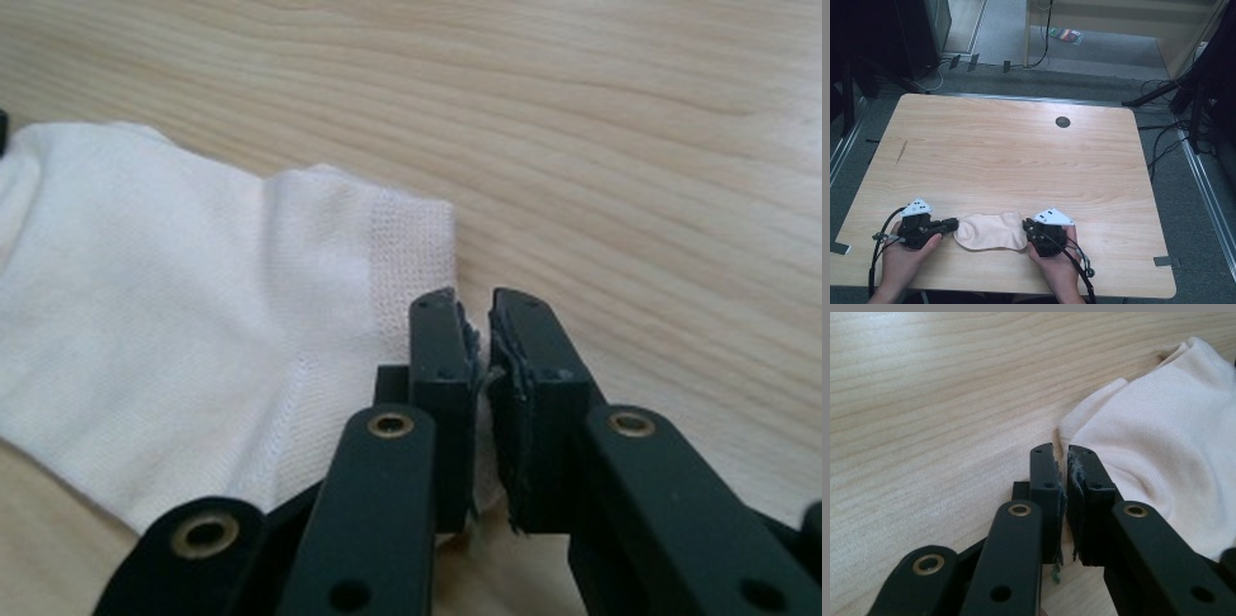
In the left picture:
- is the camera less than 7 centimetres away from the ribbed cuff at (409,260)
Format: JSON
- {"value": false}
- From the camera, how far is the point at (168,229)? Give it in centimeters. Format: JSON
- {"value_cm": 12.3}
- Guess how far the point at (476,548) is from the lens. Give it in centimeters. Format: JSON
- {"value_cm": 10.0}
